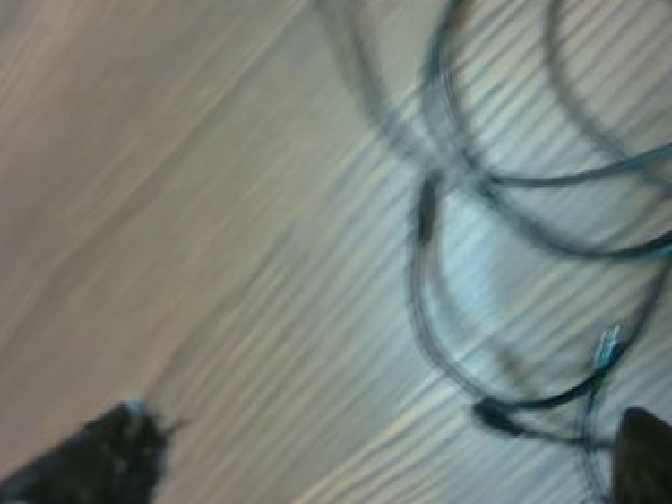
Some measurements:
(1) Could you work out the distance between the point at 558,397 and the point at 554,221 in millimetres?
Solution: 91
(2) How far does the point at 404,390 lie from the point of view of this shot in millimetres?
Solution: 328
(3) From the camera's point of view, how much farther is the point at 194,212 than the point at 585,327 in millimetres?
Solution: 85
(4) What's the distance to the point at 321,329 from the camera position in millimetres?
Solution: 345
